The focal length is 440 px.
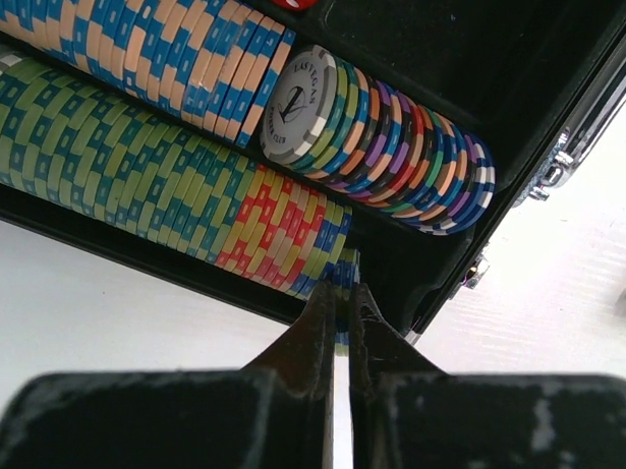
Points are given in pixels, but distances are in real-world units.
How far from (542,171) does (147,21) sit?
0.14 metres

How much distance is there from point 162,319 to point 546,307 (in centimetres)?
19.3

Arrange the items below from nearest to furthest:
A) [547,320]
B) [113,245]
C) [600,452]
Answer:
[600,452]
[113,245]
[547,320]

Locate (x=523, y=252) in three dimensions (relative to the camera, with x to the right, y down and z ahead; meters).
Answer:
(0.103, 0.009, 0.205)

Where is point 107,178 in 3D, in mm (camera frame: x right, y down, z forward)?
(-61, -17, 134)

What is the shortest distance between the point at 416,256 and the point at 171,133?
0.10 metres

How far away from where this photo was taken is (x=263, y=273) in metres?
0.15

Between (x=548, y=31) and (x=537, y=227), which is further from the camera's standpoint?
(x=537, y=227)

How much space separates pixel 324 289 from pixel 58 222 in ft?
0.31

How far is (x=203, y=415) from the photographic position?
0.03 metres

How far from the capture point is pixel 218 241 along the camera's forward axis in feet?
0.47

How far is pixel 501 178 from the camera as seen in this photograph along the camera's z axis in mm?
146

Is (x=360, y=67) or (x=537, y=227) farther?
(x=537, y=227)

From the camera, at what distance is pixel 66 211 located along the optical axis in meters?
0.15

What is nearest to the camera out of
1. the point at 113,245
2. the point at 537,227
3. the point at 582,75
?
the point at 582,75

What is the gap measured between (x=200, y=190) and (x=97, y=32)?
1.94 inches

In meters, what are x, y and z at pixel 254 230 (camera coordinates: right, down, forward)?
(-0.018, -0.001, 0.144)

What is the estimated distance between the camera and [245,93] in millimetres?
125

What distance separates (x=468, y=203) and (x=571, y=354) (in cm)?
14.8

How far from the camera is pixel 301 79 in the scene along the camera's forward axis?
0.470 ft

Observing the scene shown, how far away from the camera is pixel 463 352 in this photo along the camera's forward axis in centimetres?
22.8

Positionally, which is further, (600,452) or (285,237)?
(285,237)

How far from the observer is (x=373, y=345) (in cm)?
8.8
